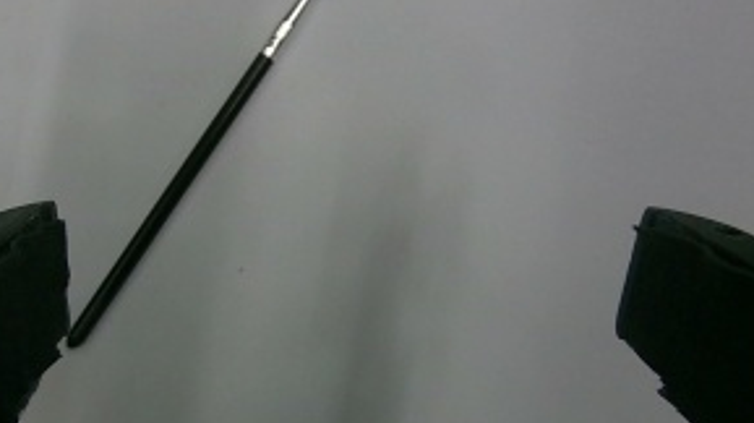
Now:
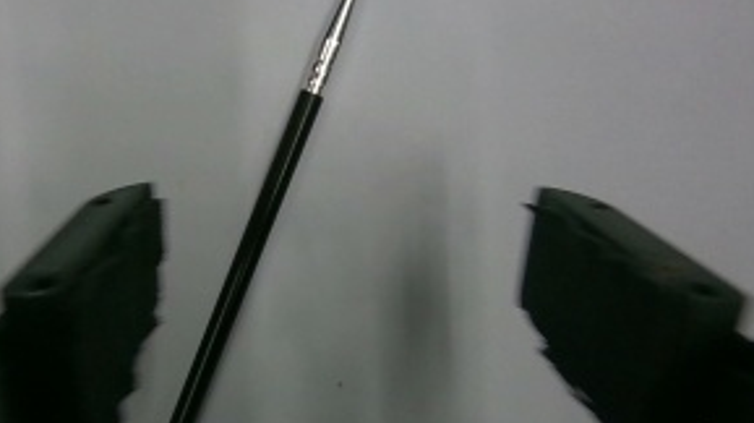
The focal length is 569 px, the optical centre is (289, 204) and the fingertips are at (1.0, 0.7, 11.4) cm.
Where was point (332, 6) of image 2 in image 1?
[292, 3]
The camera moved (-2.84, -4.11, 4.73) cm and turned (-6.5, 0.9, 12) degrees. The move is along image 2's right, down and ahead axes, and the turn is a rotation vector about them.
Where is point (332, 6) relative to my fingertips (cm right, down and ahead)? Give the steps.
Same point in image 1: (292, 3)
Lens distortion: small
With the camera's turn undone = (292, 3) rotated by (6.5, -0.9, -12) degrees = (232, -68)
Disparity in x = 232 - 332 = -100 px
Pixels from centre = 232 - 289 = -57 px
Depth = (focal length * move right - pixels from centre * move ahead) / disparity = (569 * (-2.84) - (-57) * 4.73) / (-100) = (-1615.96 - (-269.61)) / (-100) = -1346.35 / (-100) = 13.5 cm
Right of the camera = (x - centre x) * depth / focal length = (332 - 289) * 13.5 / 569 = 1.0 cm
Down from the camera = (y - centre y) * depth / focal length = (6 - 204) * 13.5 / 569 = -4.7 cm
From the fingertips = (right, down, depth) - fingertips = (1.0, -4.7, 13.5) - (1.0, 0.7, 11.4) = (0.0, -5.4, 2.1) cm
Is that point where the fingertips would close? no
